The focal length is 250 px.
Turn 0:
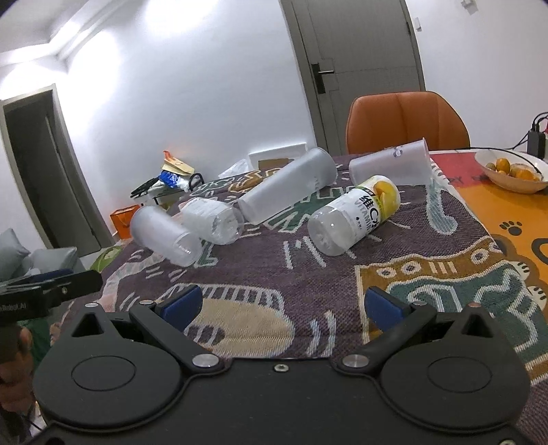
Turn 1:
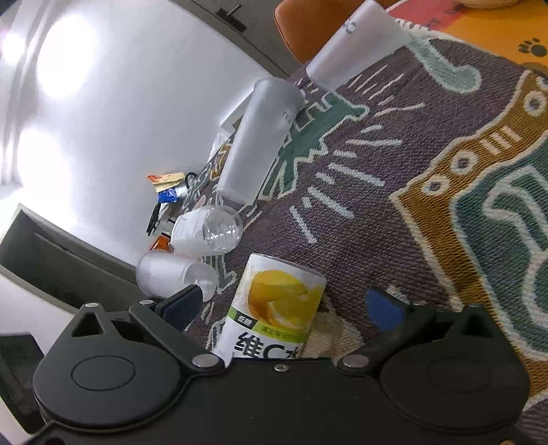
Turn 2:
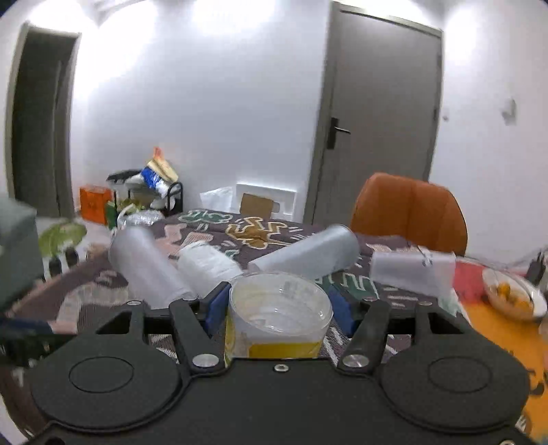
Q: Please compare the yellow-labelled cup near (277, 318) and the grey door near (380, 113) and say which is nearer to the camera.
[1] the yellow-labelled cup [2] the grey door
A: 1
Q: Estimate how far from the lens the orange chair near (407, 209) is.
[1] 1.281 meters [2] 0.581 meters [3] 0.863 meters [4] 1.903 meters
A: 3
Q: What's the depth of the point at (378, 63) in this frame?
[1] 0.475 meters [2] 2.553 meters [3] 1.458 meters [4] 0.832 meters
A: 3
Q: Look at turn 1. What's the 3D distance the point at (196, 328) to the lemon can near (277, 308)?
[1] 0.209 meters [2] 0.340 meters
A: 1
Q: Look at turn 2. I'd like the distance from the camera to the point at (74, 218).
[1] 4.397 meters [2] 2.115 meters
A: 2
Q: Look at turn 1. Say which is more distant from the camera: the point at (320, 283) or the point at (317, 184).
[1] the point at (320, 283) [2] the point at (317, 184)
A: 2
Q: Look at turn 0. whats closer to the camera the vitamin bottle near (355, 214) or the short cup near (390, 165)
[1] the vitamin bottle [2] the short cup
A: 1
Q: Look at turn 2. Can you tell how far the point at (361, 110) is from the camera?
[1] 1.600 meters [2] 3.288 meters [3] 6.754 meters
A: 1
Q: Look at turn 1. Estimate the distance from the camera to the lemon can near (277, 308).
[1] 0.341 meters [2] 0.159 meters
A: 2
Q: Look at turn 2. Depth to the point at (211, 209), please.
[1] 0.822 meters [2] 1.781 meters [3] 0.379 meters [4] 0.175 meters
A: 2
